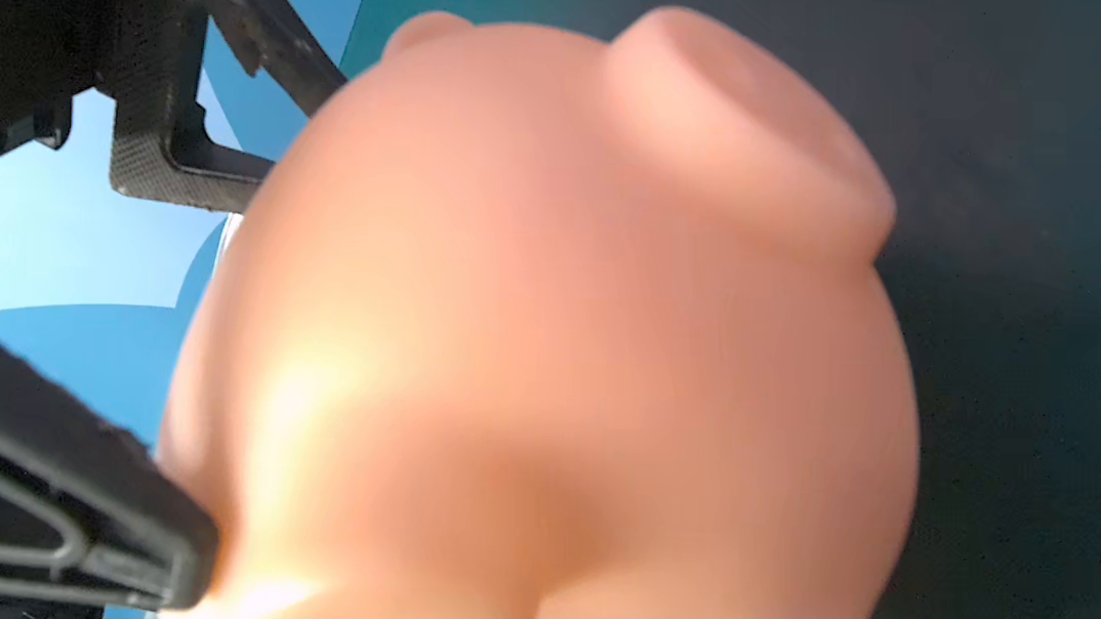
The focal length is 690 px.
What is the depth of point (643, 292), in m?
0.07
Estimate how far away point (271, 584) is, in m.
0.07
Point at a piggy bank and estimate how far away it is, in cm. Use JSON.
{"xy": [540, 396], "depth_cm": 6.9}
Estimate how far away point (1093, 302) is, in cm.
9.4
